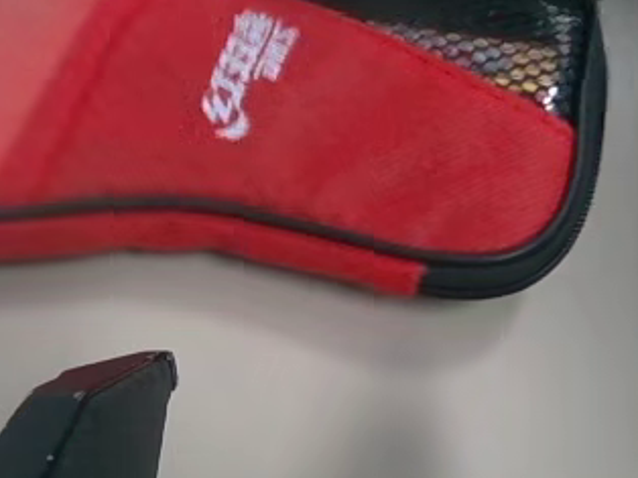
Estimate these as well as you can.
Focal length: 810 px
Depth reading at point column 27, row 279 (centimetres)?
17.6 centimeters
If I'm looking through this camera, how far away is point column 159, row 155 (centimetres)?
17.3 centimeters
Depth reading at the red case at column 334, row 125 (centimetres)?
18.1 centimeters
Give me the depth of point column 464, row 228. Use centimetres.
17.1 centimeters
What distance is point column 259, row 263 from the camera at (centimetres)?
18.5 centimeters
Depth reading at point column 281, row 232 (centimetres)?
17.2 centimeters
